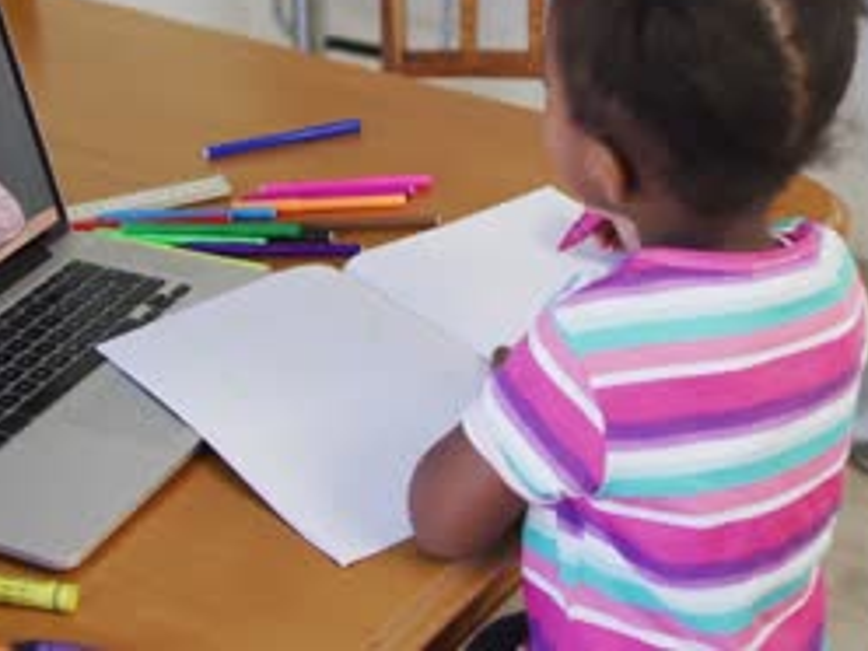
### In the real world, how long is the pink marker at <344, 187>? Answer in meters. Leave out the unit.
0.13

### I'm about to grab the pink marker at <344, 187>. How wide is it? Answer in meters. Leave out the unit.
0.01

